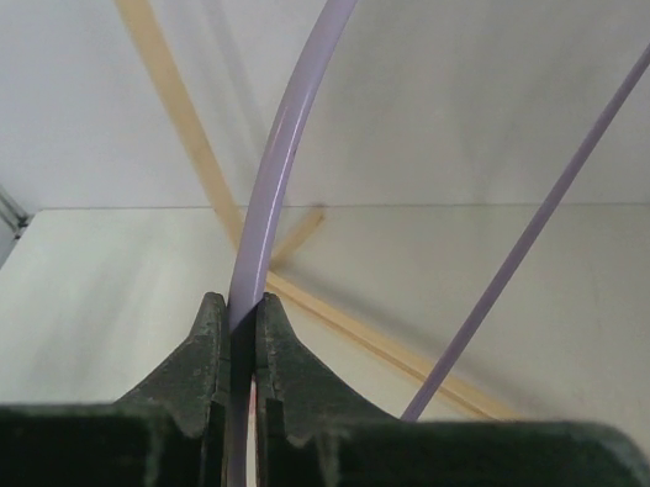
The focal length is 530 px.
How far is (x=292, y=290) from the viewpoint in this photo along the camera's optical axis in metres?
0.672

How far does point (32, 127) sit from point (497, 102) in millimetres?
649

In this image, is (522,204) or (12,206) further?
(12,206)

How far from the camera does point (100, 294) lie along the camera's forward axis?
0.763 m

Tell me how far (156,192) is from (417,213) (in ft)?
1.340

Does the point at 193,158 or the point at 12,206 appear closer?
the point at 193,158

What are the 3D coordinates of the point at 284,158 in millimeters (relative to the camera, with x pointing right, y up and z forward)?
(-12, 23, 145)

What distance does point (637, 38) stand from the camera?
539 mm

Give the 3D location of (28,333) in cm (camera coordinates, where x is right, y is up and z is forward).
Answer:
(-44.1, -13.5, 73.8)

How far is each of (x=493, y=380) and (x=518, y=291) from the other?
0.117 m

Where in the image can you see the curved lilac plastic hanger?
(279, 155)

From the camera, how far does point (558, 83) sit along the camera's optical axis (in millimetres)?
586

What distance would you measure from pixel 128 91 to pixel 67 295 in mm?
329

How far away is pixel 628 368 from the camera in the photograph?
1.872 ft

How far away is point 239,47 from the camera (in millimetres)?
603

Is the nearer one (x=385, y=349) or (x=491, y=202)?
(x=385, y=349)

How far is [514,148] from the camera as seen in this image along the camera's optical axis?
0.660m

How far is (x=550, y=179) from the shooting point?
0.688m
